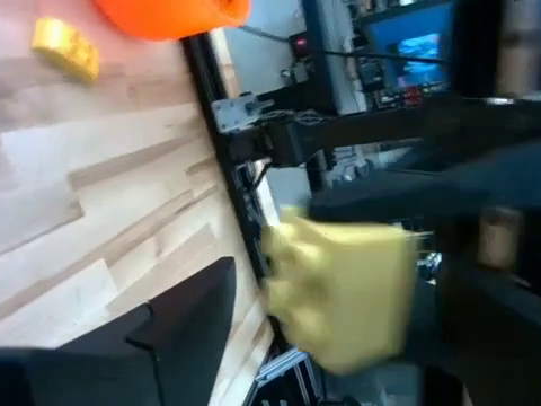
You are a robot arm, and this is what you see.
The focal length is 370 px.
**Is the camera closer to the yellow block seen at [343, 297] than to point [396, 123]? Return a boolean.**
True

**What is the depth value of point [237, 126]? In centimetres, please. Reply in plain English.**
The estimated depth of point [237, 126] from the camera is 64.1 centimetres.

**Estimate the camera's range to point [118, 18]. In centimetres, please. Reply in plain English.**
From where the picture was taken, point [118, 18] is about 43.0 centimetres away.

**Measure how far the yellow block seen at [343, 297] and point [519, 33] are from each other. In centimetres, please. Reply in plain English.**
The 3D distance between the yellow block seen at [343, 297] and point [519, 33] comes to 10.8 centimetres.

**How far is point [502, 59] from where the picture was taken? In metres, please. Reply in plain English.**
Point [502, 59] has a depth from the camera of 0.123 metres.

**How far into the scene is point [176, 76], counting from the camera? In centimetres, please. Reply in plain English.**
From the viewpoint of this photo, point [176, 76] is 54.6 centimetres away.

